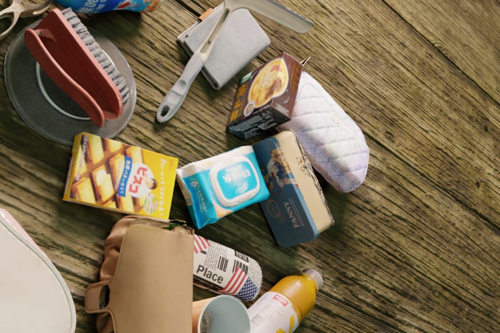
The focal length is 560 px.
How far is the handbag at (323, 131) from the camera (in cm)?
93.2
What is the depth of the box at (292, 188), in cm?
86.1
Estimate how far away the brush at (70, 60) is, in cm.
68.6
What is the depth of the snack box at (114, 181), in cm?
72.6
